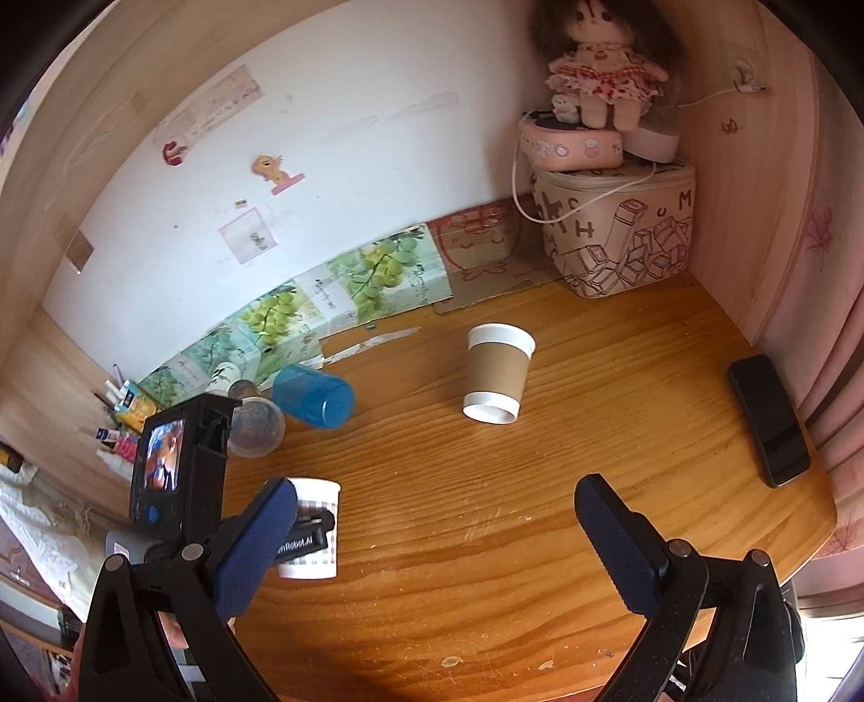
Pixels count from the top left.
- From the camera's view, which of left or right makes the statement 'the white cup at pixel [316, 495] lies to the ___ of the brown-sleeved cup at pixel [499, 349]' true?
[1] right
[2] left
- 2
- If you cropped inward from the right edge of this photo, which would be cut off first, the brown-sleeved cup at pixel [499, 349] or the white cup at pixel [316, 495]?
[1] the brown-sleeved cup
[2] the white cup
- 1
